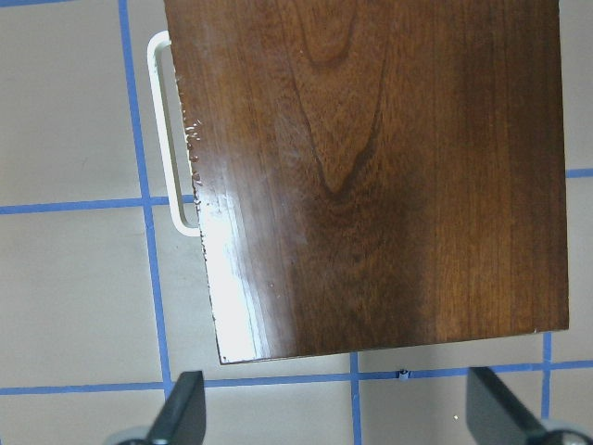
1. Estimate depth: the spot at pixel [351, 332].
Estimated at 31.1 cm.
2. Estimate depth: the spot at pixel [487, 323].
Estimated at 30.6 cm.
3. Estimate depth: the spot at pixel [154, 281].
Estimated at 53.8 cm.
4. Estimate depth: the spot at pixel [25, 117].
Estimated at 51.4 cm.
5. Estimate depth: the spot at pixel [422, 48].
Estimated at 28.5 cm.
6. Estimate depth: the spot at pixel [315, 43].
Estimated at 28.8 cm.
